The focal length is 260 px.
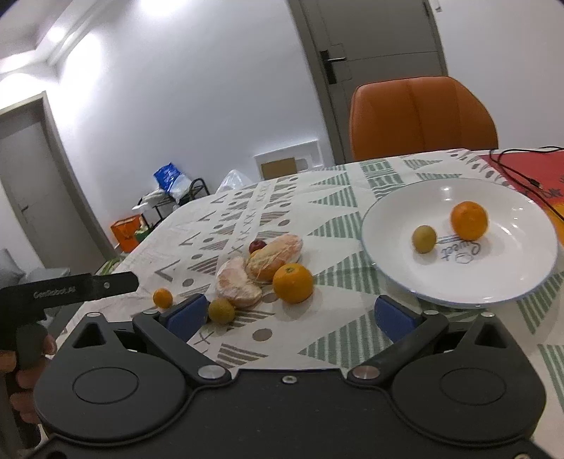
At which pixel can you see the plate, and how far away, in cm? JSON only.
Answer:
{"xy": [395, 261], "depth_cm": 23.5}

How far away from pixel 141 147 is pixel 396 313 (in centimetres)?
232.9

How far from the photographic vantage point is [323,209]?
1.242 feet

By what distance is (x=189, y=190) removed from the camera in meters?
1.840

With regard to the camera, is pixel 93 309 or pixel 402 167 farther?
pixel 402 167

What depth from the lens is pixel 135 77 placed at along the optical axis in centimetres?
154.6

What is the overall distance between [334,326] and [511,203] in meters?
0.241

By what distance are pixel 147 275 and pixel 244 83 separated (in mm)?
1581

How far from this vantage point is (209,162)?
188.6 centimetres

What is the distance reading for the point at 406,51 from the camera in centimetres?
123.7

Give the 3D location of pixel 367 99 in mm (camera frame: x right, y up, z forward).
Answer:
(222, 387, 666)

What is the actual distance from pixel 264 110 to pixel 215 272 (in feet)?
5.120

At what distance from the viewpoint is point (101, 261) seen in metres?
2.315

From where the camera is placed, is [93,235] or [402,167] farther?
[93,235]

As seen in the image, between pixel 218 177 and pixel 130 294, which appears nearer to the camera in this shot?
pixel 130 294

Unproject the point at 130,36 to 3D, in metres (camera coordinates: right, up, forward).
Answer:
(-1.264, 1.555, 1.346)

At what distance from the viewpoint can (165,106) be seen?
1.671 metres

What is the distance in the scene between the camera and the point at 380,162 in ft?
1.621
